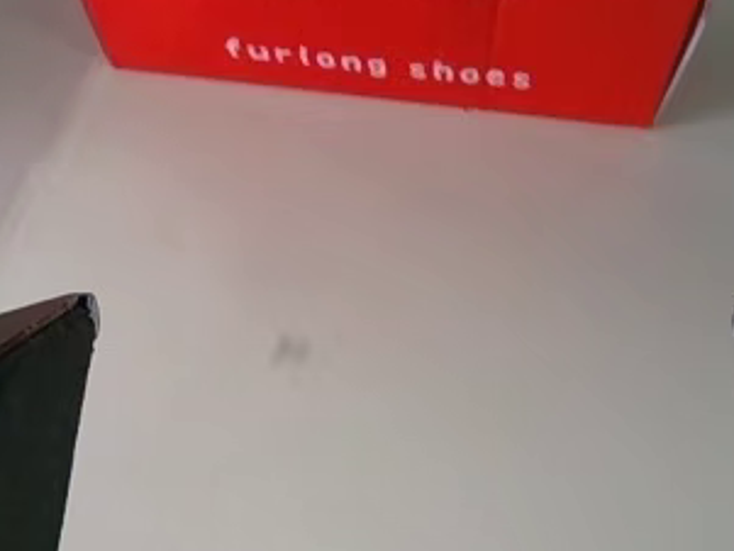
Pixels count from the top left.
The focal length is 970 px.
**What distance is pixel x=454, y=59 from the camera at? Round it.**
~29cm

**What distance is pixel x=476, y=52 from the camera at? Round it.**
~28cm

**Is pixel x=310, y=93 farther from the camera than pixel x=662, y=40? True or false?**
True

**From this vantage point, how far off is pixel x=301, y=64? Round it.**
~30cm

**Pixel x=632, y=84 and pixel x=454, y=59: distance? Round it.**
~5cm

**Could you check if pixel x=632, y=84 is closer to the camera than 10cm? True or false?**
False

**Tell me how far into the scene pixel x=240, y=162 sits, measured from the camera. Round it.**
~30cm

